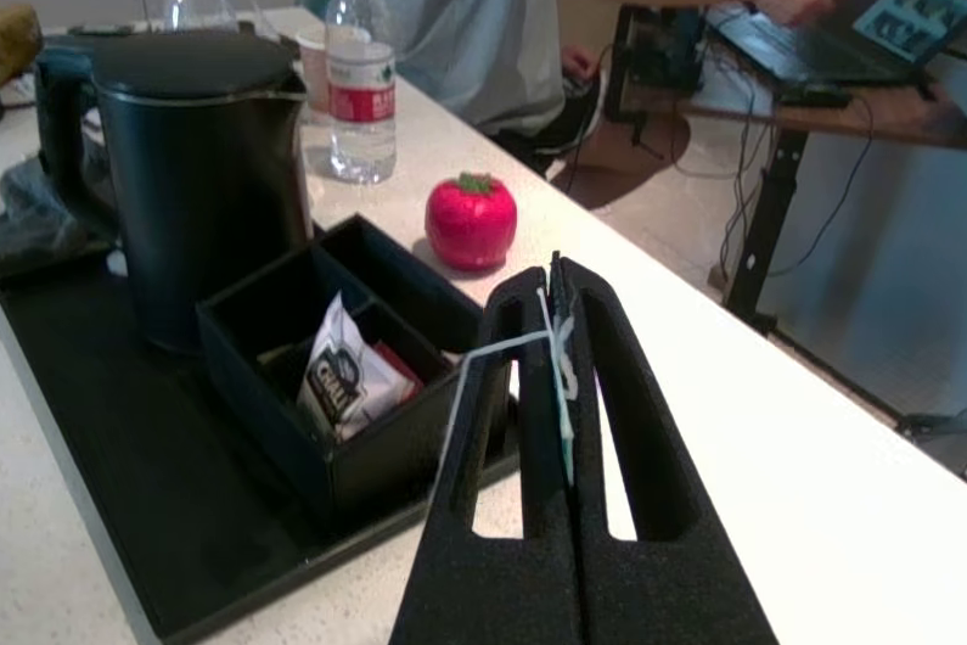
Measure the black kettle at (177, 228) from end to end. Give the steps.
Actual span: about 20.7 cm
Endpoints: (166, 33), (185, 351)
Span in the image = sqrt((185 - 166)^2 + (351 - 33)^2) = 319 px
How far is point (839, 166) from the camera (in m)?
1.64
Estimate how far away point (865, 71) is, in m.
1.22
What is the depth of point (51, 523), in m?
0.42
